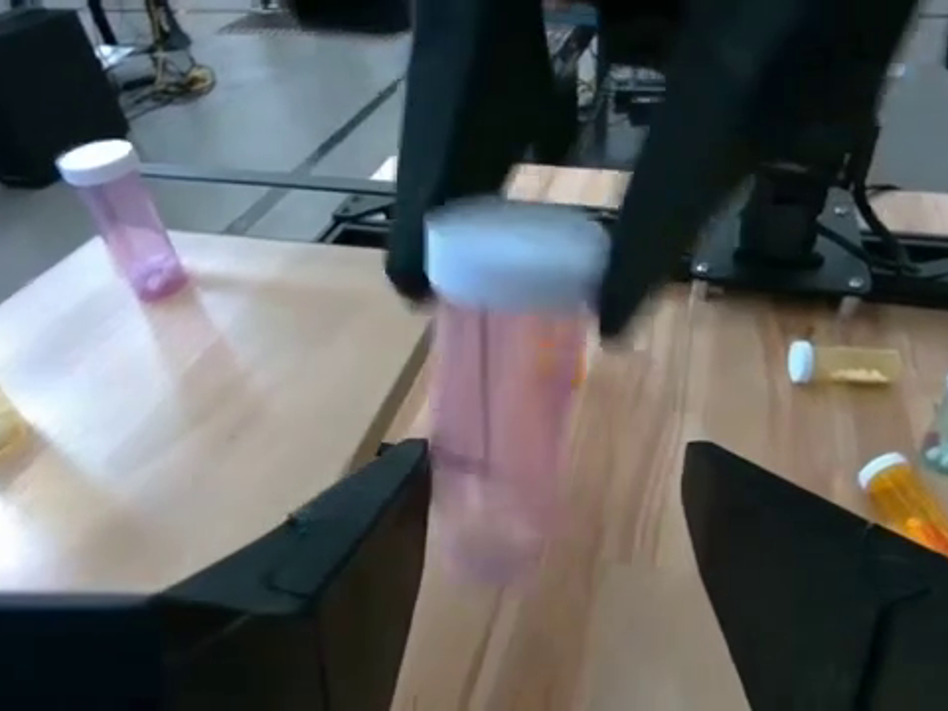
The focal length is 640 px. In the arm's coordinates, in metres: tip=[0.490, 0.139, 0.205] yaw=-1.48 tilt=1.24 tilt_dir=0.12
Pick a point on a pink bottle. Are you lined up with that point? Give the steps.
Pink bottle: pixel (514, 255)
Spot straight below the gripper: (577, 658)
Gap right in the image ≈ -0.006 m
Gap up in the image ≈ 0.010 m
Image right, in the arm's axes = (cos(yaw), sin(yaw)) = (cos(-1.48), sin(-1.48)) = (0.091, -0.996)
Image up, in the arm's axes = (-sin(yaw), cos(yaw)) = (0.996, 0.091)
Move = gap right × image right + gap up × image up = -0.006 × (0.091, -0.996) + 0.010 × (0.996, 0.091) = (0.009, 0.007) m
New position = tip + move = (0.490, 0.139) + (0.009, 0.007) = (0.499, 0.146) m
Distance to move = √(0.009² + 0.007²) = 0.011 m
Lined up (within 0.02 m)? 0.011 < 0.02, so yes
